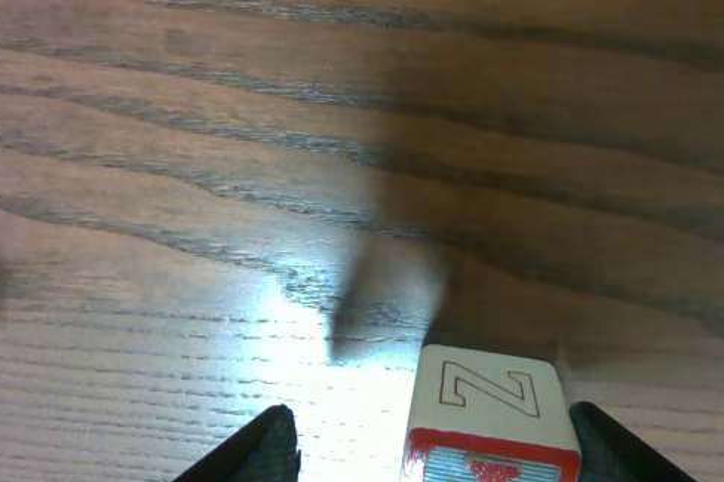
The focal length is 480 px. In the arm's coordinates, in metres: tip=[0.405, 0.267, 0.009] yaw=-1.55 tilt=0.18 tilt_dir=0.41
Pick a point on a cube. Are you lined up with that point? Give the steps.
Cube: at (493, 450)
Going straight down, the gripper lands at: (423, 441)
Error right in the image ≈ 0.012 m
Error up in the image ≈ 0.008 m
Image right, in the arm's axes = (cos(yaw), sin(yaw)) = (cos(-1.55), sin(-1.55)) = (0.021, -1.000)
Image up, in the arm's axes = (-sin(yaw), cos(yaw)) = (1.000, 0.021)
Move = error right · image right + error up · image up = 0.012 · (0.021, -1.000) + 0.008 · (1.000, 0.021) = (0.008, -0.012) m
New position = tip + move = (0.405, 0.267) + (0.008, -0.012) = (0.413, 0.255) m
Length of the move = √(0.008² + (-0.012)²) = 0.014 m
Lined up (within 0.02 m)? 0.014 < 0.02, so yes
